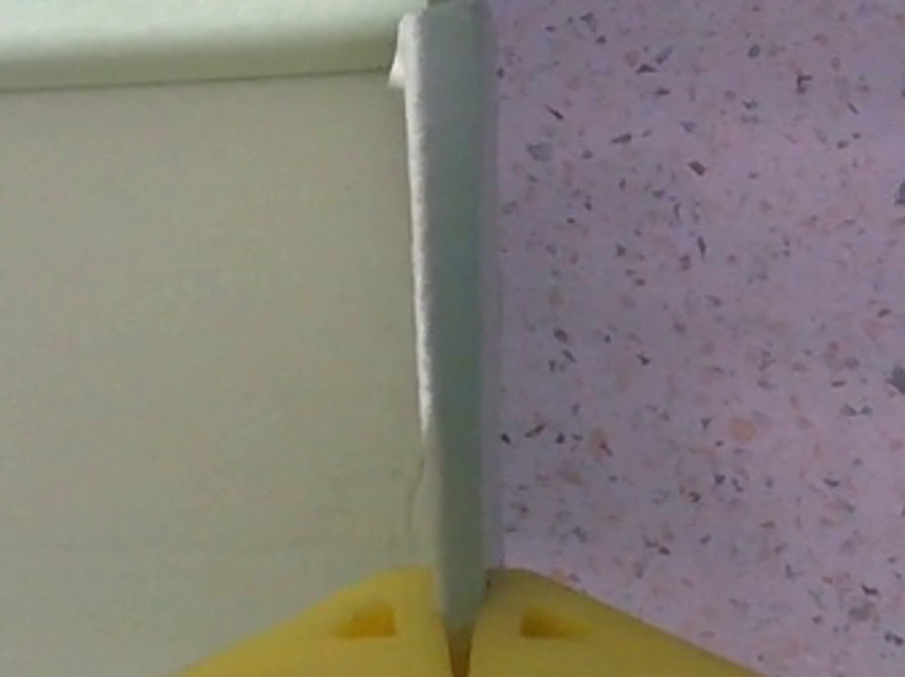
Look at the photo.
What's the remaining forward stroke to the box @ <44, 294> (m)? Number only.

0.040

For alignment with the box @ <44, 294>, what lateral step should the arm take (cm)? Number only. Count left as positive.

+5.0

